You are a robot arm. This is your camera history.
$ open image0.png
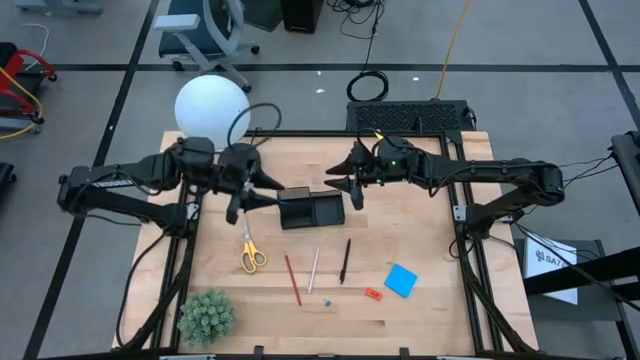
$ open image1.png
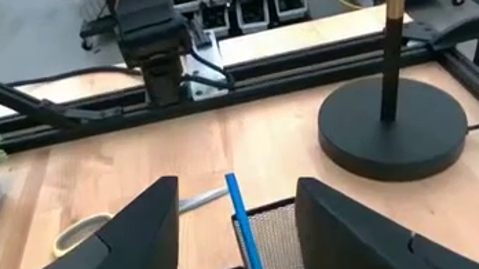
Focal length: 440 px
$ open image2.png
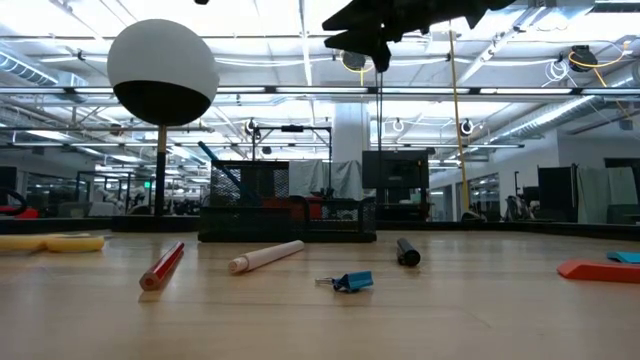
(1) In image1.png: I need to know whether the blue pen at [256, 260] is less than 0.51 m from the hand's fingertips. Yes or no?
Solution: Yes.
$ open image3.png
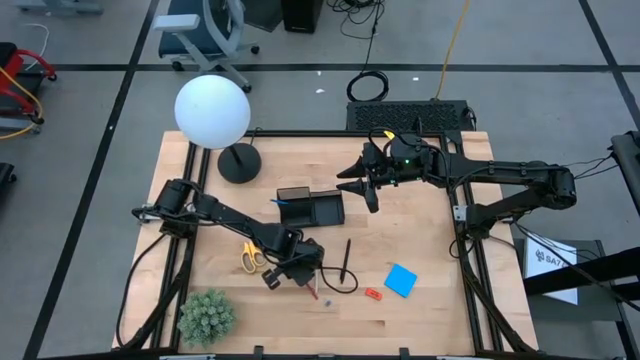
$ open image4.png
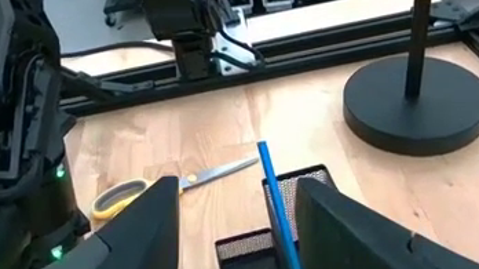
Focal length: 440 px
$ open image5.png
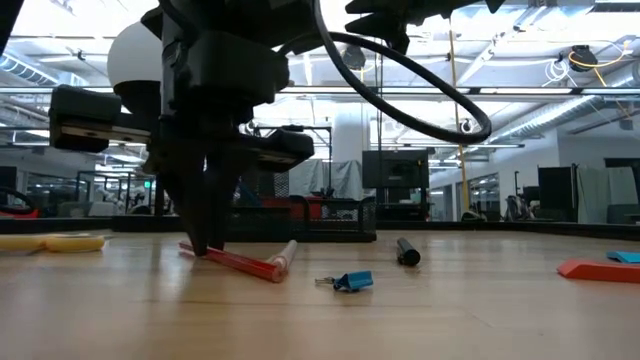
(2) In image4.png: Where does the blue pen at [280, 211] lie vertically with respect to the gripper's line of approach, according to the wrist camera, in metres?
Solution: down: 0.134
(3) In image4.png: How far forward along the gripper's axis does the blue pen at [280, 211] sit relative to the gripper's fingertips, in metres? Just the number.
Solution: 0.202
